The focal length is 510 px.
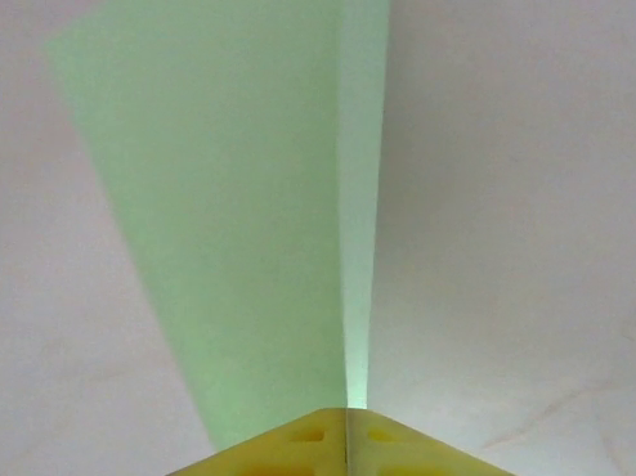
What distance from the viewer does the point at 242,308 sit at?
0.526 ft

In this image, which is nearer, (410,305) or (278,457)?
(278,457)

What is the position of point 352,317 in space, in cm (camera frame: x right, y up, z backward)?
(1.1, -2.4, -15.4)

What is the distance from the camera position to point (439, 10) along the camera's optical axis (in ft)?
0.434

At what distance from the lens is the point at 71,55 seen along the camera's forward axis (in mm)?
154

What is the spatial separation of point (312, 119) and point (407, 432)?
3.70 inches

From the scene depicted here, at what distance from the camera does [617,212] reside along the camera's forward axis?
5.25 inches

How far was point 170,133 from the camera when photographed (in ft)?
0.504

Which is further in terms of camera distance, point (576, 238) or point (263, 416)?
point (263, 416)

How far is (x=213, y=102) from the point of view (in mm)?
150

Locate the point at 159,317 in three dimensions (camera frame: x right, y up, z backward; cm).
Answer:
(-5.1, -2.6, -16.6)

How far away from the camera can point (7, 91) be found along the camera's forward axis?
0.160 meters

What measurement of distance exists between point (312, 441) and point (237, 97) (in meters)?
0.103

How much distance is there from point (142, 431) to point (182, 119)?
0.352 ft

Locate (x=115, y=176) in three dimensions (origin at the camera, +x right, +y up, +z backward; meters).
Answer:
(-0.062, 0.019, -0.159)

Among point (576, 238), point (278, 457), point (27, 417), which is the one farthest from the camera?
point (27, 417)

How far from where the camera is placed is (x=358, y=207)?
0.147 meters

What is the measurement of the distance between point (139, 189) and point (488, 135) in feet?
0.343

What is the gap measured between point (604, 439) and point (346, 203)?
0.345ft

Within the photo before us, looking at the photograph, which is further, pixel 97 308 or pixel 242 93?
pixel 97 308

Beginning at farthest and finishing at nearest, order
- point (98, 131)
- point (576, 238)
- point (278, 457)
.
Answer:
point (98, 131)
point (576, 238)
point (278, 457)

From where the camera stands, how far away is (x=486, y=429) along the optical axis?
152 mm

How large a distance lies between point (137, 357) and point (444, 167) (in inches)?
4.58
